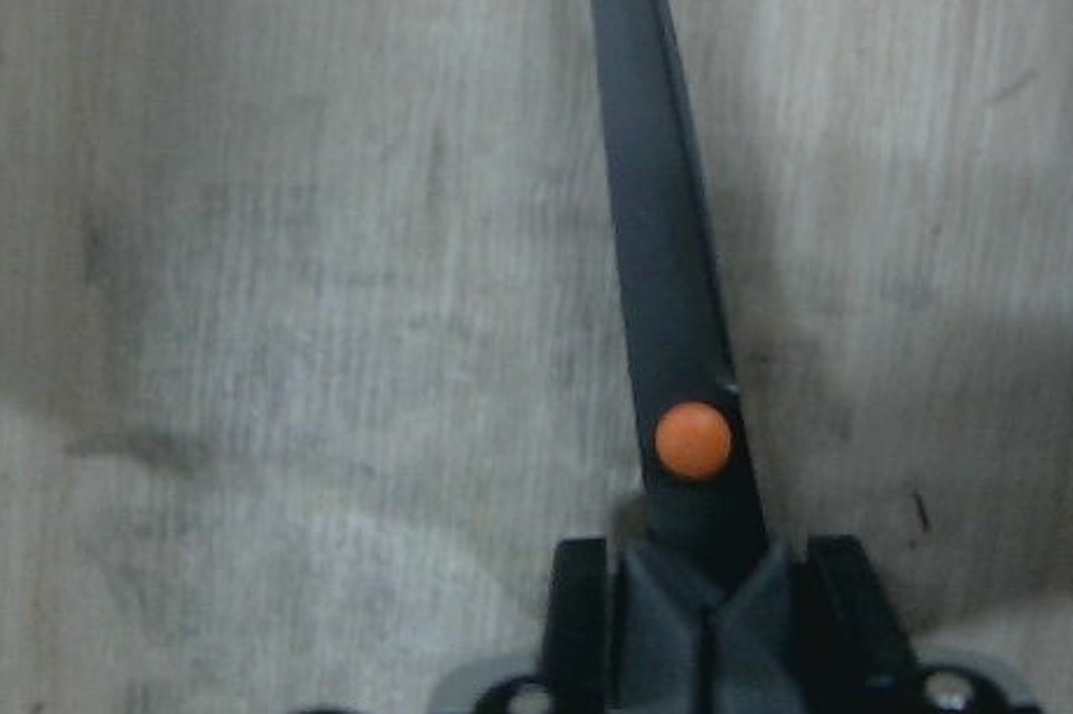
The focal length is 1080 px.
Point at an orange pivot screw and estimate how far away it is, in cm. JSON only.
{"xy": [693, 435], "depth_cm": 14.1}
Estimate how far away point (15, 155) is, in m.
0.156
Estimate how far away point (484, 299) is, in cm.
15.4
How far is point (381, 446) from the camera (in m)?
0.157
